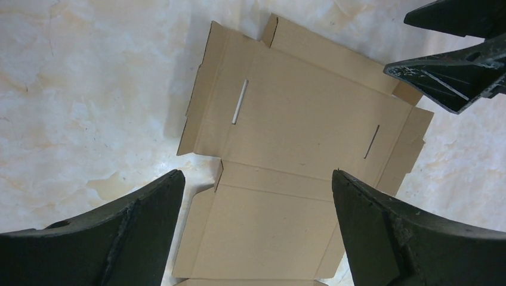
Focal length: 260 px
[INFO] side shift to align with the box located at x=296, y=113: 4.6 cm to the right
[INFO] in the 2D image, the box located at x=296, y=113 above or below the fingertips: above
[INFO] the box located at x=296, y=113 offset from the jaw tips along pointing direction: 14.1 cm
